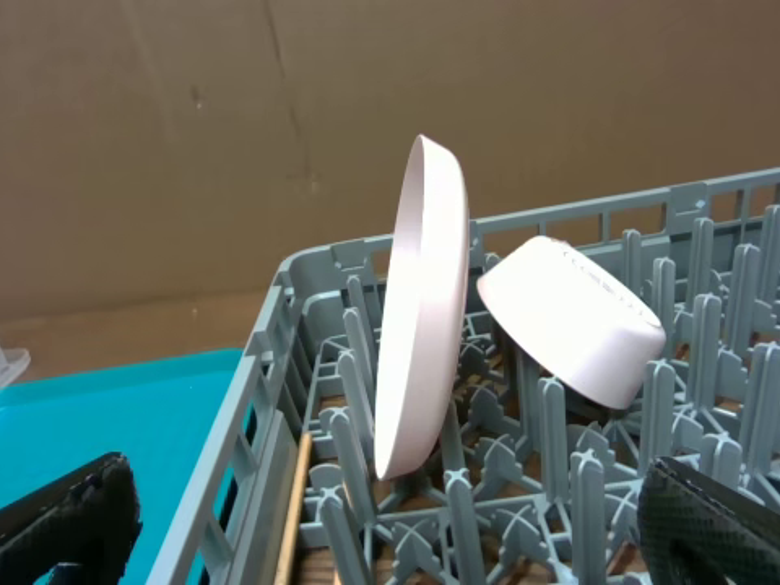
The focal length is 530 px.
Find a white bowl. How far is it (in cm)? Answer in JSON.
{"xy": [420, 338], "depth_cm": 20.6}
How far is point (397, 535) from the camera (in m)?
0.274
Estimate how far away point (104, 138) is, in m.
0.593
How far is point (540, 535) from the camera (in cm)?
27.3
